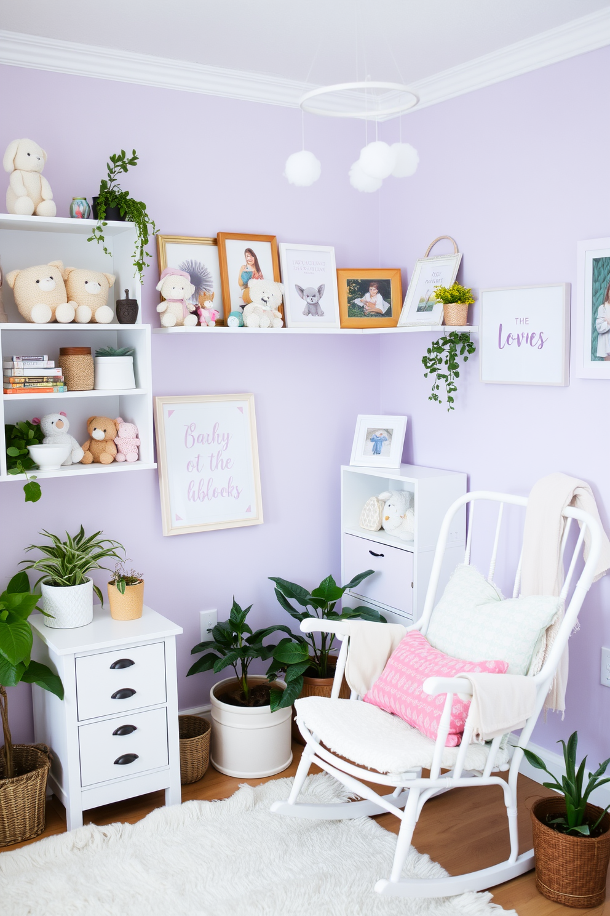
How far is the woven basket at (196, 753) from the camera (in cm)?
267.6
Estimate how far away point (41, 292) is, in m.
2.393
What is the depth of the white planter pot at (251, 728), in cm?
271.7
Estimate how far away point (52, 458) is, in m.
2.426
